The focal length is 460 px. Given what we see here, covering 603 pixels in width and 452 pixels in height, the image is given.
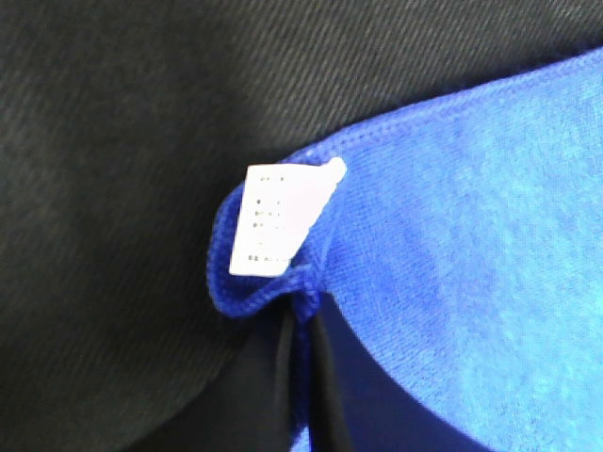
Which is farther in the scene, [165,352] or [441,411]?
[441,411]

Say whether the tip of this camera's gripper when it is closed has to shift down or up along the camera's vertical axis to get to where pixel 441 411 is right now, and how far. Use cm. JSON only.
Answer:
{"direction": "down", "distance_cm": 3.0}

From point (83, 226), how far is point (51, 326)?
24 millimetres

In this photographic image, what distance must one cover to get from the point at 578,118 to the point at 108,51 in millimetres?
137

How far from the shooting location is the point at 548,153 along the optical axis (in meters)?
0.146

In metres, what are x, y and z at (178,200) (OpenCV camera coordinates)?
(-0.029, -0.001, 0.113)

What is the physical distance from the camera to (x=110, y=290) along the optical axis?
110 mm

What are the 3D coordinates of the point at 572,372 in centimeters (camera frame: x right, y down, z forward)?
(8.8, 5.4, 15.2)

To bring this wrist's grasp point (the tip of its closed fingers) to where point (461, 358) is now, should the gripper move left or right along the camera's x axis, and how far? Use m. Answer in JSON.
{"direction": "right", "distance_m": 0.049}

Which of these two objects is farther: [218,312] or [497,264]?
[497,264]

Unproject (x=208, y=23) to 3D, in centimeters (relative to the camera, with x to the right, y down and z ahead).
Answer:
(-2.2, -4.4, 11.2)

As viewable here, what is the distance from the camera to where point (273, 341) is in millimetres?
91

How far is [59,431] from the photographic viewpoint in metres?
0.110

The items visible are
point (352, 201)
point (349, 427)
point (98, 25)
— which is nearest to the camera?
point (349, 427)

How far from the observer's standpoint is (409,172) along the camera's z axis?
0.131 metres

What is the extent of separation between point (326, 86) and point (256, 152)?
2.6 centimetres

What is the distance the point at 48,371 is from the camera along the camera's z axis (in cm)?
10.8

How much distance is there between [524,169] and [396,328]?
0.063 meters

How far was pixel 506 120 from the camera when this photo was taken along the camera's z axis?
0.140 metres

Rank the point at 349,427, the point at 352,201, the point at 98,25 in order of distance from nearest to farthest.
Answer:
the point at 349,427 < the point at 98,25 < the point at 352,201

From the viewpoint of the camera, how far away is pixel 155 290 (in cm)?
11.3

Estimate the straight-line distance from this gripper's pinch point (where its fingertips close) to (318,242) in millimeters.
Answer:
23

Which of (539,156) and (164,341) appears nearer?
(164,341)

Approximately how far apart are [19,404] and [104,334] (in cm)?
2.3

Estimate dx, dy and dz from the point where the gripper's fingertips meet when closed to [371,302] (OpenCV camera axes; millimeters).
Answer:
(20, -4, 11)

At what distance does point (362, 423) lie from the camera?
0.065 metres

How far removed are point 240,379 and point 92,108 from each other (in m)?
0.069
